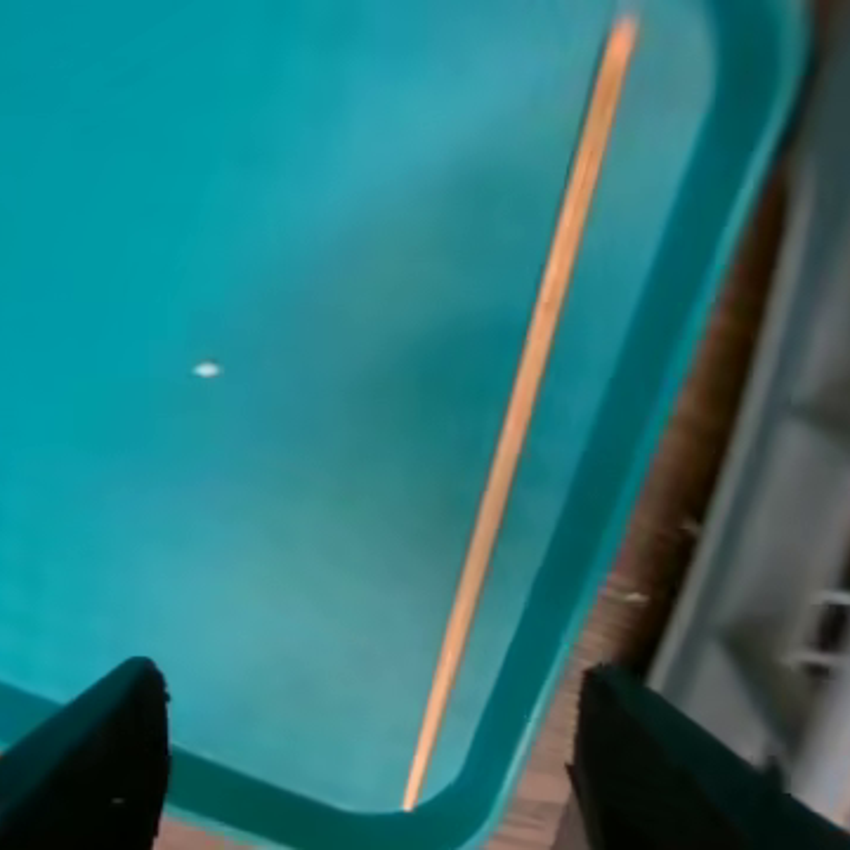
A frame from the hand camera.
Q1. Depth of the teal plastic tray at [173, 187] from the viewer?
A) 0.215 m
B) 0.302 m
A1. A

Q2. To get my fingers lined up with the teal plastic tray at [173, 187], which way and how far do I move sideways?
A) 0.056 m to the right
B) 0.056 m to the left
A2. B

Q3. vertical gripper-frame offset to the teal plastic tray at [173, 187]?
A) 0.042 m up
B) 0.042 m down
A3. A

